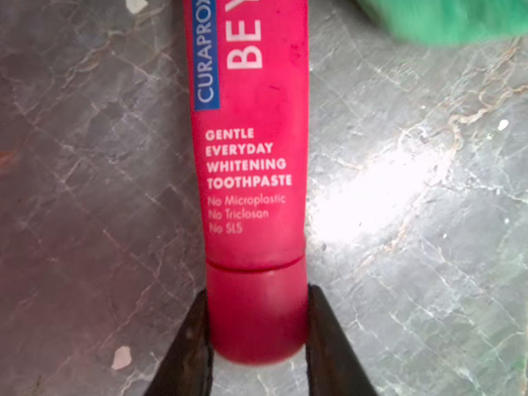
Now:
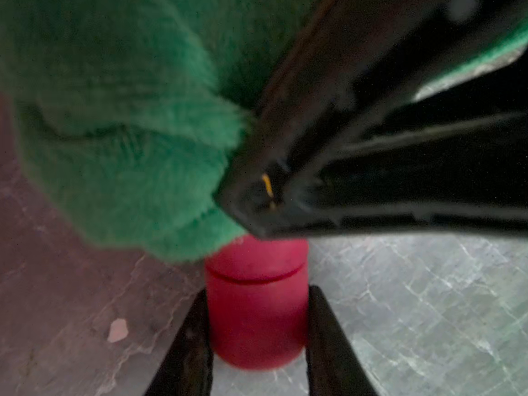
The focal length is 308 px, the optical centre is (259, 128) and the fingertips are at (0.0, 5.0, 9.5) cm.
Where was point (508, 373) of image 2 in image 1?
out of view
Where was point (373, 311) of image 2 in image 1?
[361, 339]
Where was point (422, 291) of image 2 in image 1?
[406, 320]
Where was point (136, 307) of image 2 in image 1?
[140, 335]
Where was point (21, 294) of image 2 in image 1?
[31, 322]
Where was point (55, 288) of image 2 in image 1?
[64, 317]
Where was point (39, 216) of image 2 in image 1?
[53, 248]
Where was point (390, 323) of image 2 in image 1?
[377, 350]
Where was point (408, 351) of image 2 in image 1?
[394, 378]
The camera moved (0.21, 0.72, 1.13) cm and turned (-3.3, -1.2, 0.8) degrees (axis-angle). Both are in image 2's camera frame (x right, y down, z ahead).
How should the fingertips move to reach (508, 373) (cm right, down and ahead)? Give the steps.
Same point in image 1: out of view, so can't triangulate
Estimated depth: about 11.3 cm
Right of the camera: about 9.2 cm
Down from the camera: about 8.5 cm
Offset = (right, down, depth) - fingertips = (9.2, 8.5, 11.3) - (0.0, 5.0, 9.5) = (9.2, 3.5, 1.8) cm
Would the fingertips close on that exact spot? no
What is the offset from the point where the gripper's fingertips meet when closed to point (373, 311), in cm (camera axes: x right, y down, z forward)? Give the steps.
Same point in image 1: (361, 339)
Lens distortion: small
Without the rotation = (361, 339) rotated by (3.3, 1.2, -0.8) degrees = (367, 314)
Shift in x = 367 - 373 = -6 px, too small to triangulate
Estimated depth: about 10.7 cm
Right of the camera: about 4.0 cm
Down from the camera: about 6.0 cm
Offset = (right, down, depth) - fingertips = (4.0, 6.0, 10.7) - (0.0, 5.0, 9.5) = (4.0, 1.0, 1.2) cm
Would the fingertips close on that exact spot? maybe
